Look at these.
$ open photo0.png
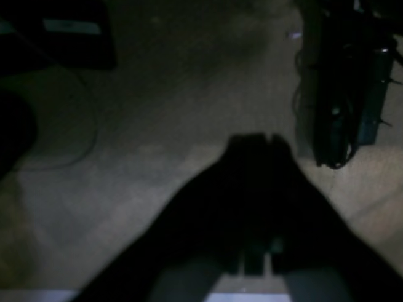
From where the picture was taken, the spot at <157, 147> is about 766 millimetres away.
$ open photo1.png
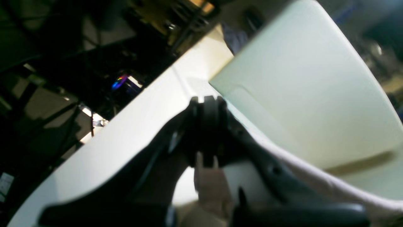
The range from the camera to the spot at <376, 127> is 639 millimetres.
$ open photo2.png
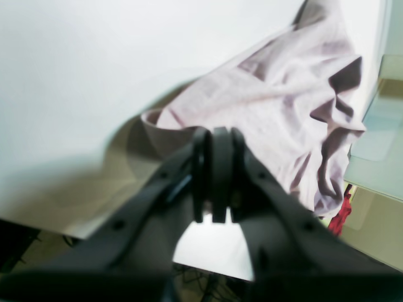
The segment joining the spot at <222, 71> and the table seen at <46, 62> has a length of 110 millimetres.
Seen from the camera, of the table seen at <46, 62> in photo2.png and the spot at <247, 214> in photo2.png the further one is the table seen at <46, 62> in photo2.png.
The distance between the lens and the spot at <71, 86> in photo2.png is 121 millimetres.
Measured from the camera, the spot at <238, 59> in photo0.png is 615 millimetres away.
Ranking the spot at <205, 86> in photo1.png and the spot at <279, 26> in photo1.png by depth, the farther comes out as the spot at <205, 86> in photo1.png.
